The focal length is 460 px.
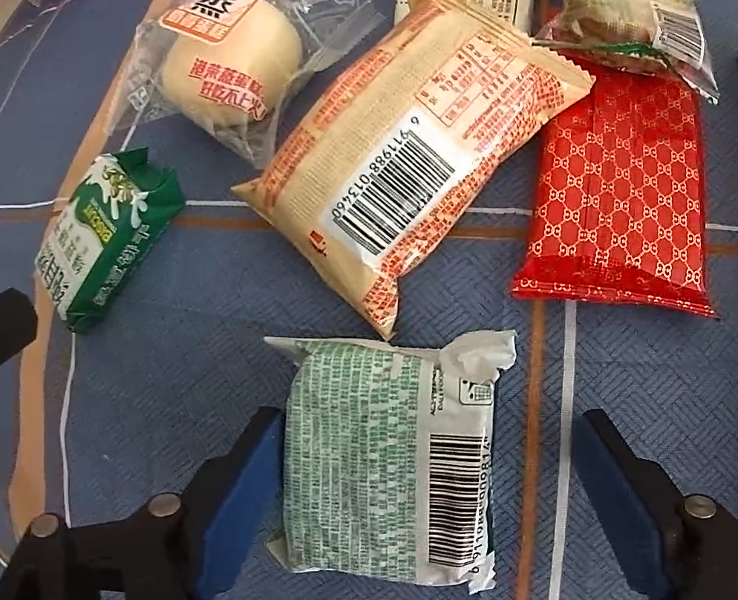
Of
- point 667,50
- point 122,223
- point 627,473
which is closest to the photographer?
point 627,473

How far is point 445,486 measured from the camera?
0.096 m

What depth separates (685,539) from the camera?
58mm

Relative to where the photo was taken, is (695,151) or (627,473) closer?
(627,473)

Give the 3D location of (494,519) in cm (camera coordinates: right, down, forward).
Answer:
(3.4, 6.2, 11.5)

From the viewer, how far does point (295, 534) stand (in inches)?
4.20

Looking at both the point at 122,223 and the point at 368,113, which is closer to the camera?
the point at 368,113

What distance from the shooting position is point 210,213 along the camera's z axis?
167 mm

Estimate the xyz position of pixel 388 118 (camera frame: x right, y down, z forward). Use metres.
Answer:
(0.004, -0.047, 0.111)

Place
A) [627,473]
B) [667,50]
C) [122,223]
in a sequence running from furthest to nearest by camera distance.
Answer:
[122,223], [667,50], [627,473]

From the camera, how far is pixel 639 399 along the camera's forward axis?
0.110 m

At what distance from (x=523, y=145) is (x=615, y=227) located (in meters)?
0.043

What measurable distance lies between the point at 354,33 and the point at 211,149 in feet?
0.243

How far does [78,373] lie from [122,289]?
0.044 meters

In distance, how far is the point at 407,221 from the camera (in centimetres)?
11.7

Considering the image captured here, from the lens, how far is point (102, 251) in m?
0.152

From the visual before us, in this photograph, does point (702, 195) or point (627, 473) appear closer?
point (627, 473)

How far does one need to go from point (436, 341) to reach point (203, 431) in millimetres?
85

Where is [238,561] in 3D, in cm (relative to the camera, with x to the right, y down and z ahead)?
(-2.7, 5.2, 7.8)

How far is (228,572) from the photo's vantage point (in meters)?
0.073

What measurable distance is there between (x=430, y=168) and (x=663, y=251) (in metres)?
0.069

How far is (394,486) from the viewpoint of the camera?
10.0 centimetres

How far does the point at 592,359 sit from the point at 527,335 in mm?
20
